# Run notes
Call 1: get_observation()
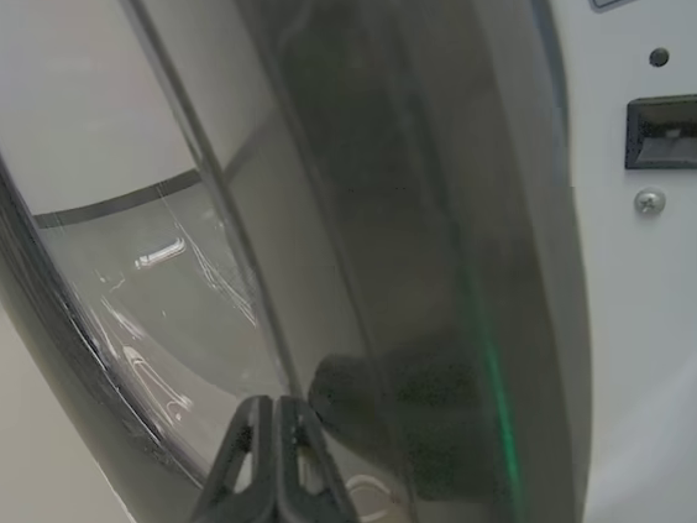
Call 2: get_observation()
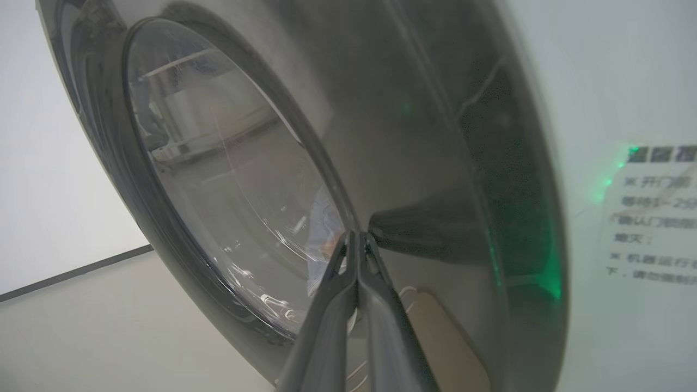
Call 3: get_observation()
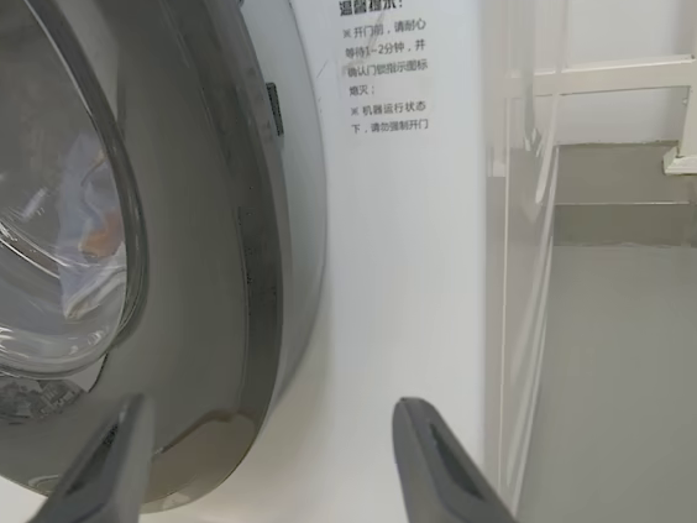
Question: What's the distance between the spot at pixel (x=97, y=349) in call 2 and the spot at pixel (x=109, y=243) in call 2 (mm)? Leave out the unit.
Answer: 714

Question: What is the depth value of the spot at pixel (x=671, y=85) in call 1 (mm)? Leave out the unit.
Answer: 168

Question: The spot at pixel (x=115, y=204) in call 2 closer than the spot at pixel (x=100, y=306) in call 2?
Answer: no

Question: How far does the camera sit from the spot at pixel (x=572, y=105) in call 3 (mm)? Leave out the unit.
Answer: 969

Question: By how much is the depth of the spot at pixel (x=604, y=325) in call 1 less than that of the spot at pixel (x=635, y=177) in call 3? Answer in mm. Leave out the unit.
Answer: 728

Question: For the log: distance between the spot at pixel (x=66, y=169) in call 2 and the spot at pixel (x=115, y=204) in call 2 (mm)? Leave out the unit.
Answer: 252

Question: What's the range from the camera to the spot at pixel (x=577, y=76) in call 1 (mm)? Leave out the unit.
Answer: 180

